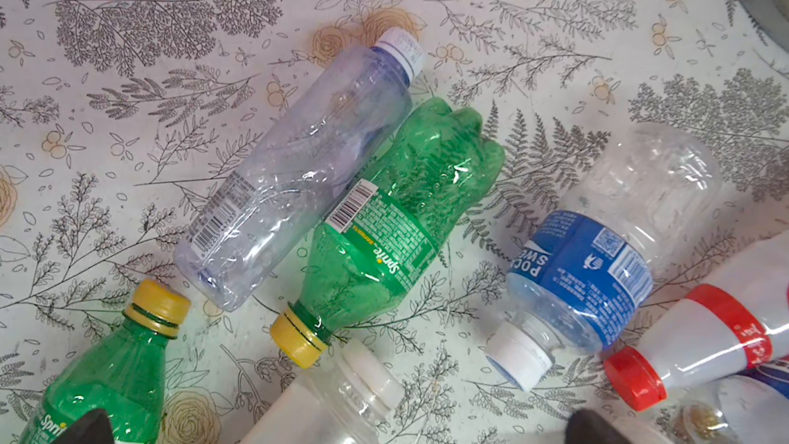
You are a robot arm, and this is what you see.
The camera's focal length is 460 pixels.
Q: To grab the red cap @ x=628, y=369, should the operator jog the gripper to the left or right, as seen in the camera image?
A: right
Q: An arm moving in from the image's left side grabs the first object it reaches horizontally. Which is it, the white cap @ x=518, y=358 or the green Sprite bottle @ x=393, y=219?
A: the green Sprite bottle
Q: To make the green Sprite bottle @ x=393, y=219 bump the white cap @ x=518, y=358 by a sideways shove, should the shove go leftward or rightward, as the camera sees it?
A: rightward
